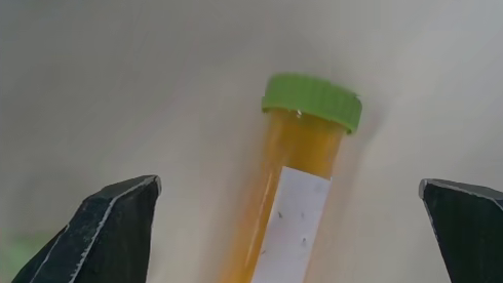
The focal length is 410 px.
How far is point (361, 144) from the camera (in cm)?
16.3
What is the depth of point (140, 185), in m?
0.090
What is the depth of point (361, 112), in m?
0.164
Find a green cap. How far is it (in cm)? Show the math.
Position in the image: (302, 93)
Edge pixels: (267, 88), (360, 112)
Span in the image = sqrt((360 - 267)**2 + (112 - 88)**2) = 96 px
Actual span ~ 3.6 cm
Depth = focal length * actual span / span in the image = 410 * 3.6 / 96 = 15.4 cm
